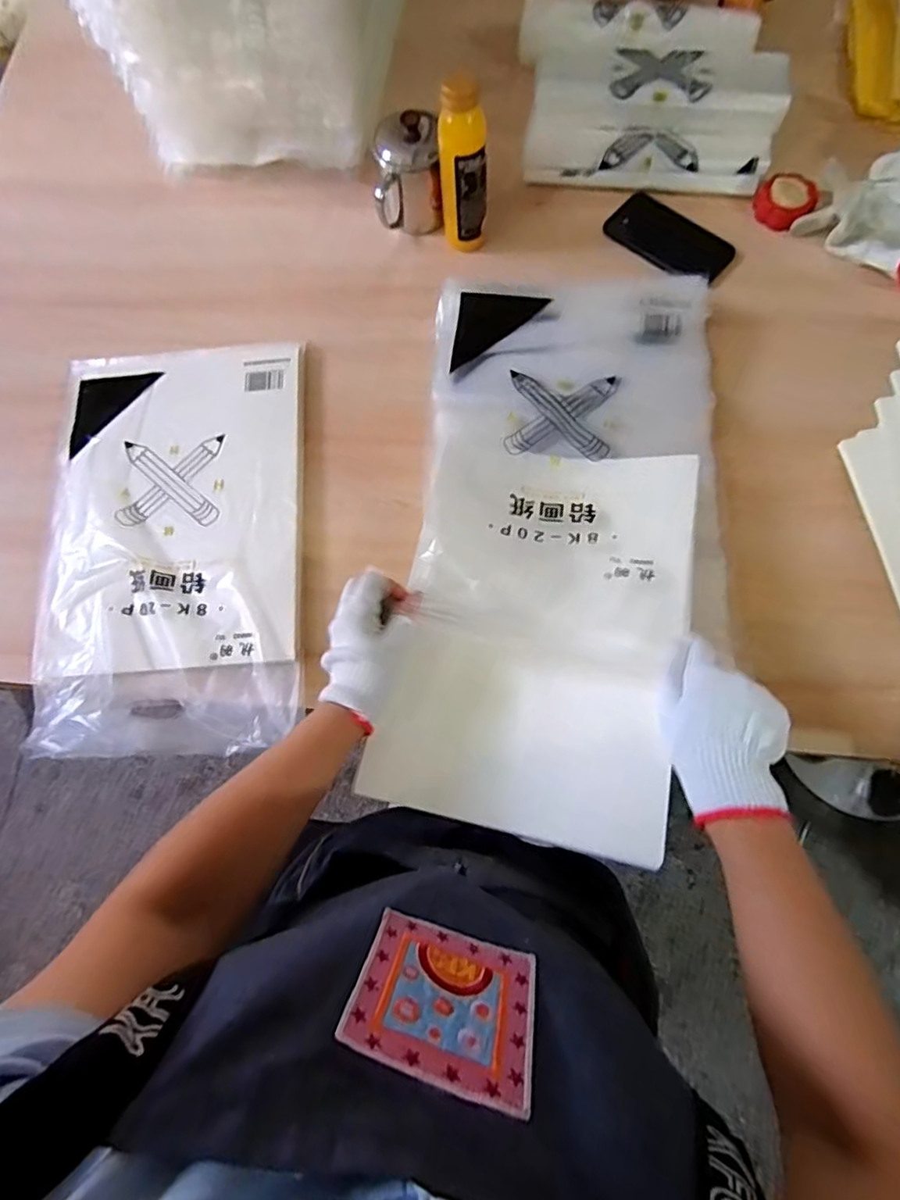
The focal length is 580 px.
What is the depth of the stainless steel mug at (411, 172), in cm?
69.6
